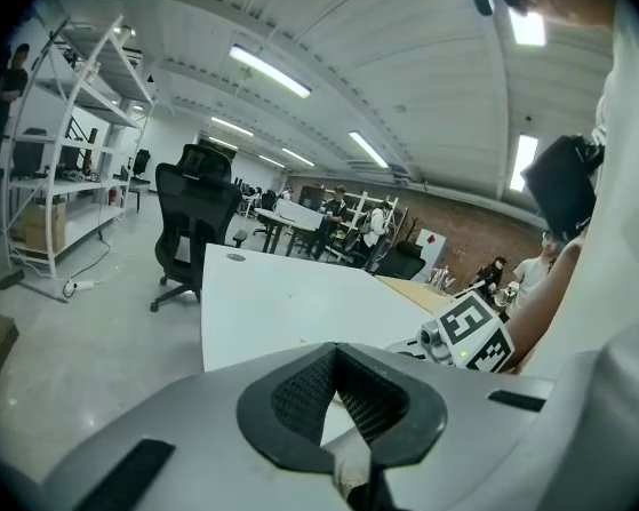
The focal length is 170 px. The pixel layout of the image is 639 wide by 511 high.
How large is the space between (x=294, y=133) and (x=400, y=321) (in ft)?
17.101

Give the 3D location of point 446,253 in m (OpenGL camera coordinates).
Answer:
(2.804, 0.064, -3.271)

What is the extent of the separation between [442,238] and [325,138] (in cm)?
371.1

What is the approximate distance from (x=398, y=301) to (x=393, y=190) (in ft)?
14.857

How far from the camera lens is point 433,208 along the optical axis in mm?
3558

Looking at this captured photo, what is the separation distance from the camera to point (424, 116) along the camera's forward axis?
1826mm

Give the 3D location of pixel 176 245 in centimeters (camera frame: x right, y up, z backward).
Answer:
(-84.1, 6.4, -86.9)

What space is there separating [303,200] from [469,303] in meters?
5.071

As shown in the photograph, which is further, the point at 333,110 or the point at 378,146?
the point at 378,146

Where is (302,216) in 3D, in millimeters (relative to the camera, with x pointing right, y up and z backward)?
(-259, 585, -2564)

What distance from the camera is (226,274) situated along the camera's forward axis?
1.309 ft

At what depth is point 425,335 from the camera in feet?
0.619

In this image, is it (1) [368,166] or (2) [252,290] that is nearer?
(2) [252,290]

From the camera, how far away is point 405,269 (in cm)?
181.7

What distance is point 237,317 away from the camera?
27.8cm

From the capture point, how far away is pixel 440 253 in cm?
297.1

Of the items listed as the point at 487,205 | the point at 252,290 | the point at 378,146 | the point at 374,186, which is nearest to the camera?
the point at 252,290

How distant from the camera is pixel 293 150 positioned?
5027 millimetres

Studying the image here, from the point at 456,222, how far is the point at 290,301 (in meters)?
4.245

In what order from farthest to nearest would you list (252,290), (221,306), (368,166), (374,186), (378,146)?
(374,186) → (368,166) → (378,146) → (252,290) → (221,306)

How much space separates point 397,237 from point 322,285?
405.4cm

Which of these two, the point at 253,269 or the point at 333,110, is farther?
the point at 333,110

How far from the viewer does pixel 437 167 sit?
2.960 m
